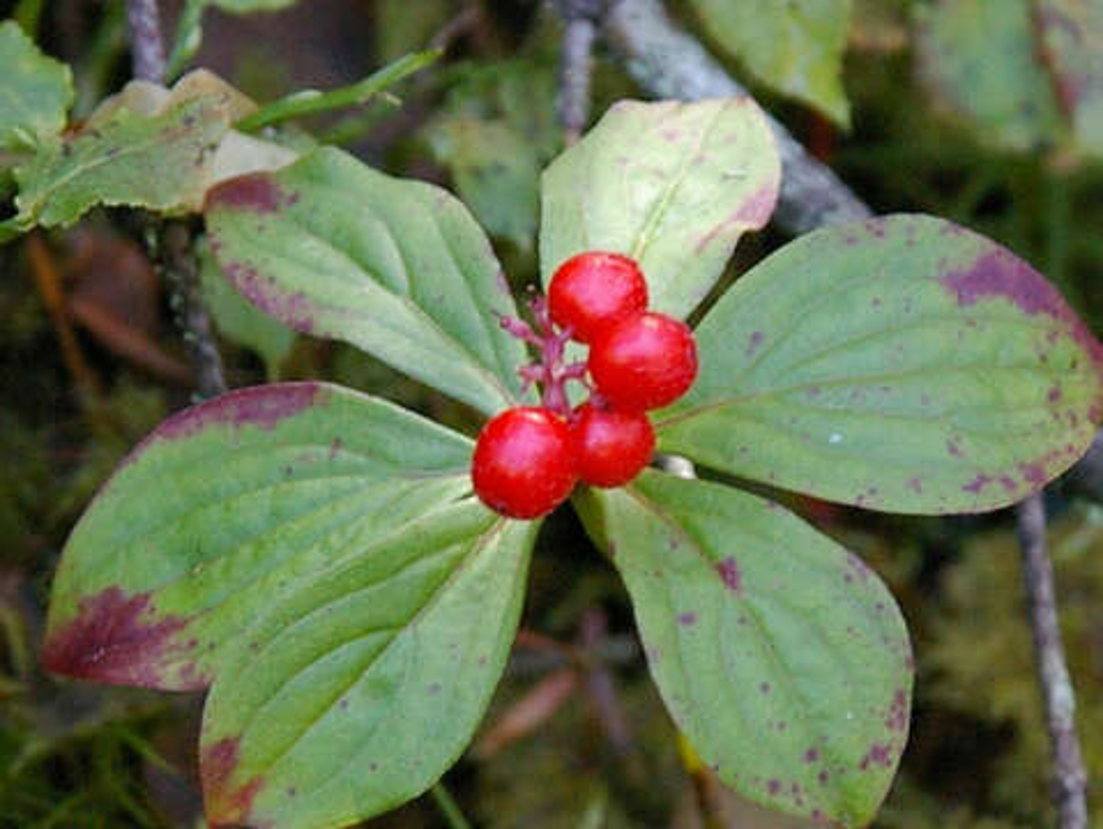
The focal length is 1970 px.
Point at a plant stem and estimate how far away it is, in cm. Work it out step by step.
Location: (337, 95)
Edges: (238, 127), (440, 54)
Size in pixels = √((440 − 238)² + (127 − 54)²) = 215 px
True size ≈ 2.0 cm
Distance = focal length × true size ÷ size in pixels = 1970 × 2.0 ÷ 215 = 18.3 cm
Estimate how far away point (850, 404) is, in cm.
16.4
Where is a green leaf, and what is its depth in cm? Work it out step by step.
Location: (238, 526)
Edges: (44, 645), (413, 415)
Size in pixels = √((413 − 44)² + (645 − 415)²) = 435 px
True size ≈ 3.7 cm
Distance = focal length × true size ÷ size in pixels = 1970 × 3.7 ÷ 435 = 16.8 cm
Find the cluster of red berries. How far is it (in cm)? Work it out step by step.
Location: (615, 385)
Edges: (516, 516), (643, 277)
Size in pixels = √((643 − 516)² + (516 − 277)²) = 271 px
True size ≈ 2.1 cm
Distance = focal length × true size ÷ size in pixels = 1970 × 2.1 ÷ 271 = 15.3 cm
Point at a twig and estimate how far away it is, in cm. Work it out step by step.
Location: (189, 307)
Edges: (169, 222), (213, 394)
Size in pixels = √((213 − 169)² + (394 − 222)²) = 178 px
True size ≈ 1.8 cm
Distance = focal length × true size ÷ size in pixels = 1970 × 1.8 ÷ 178 = 19.9 cm
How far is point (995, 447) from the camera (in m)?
0.162
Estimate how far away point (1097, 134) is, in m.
0.219
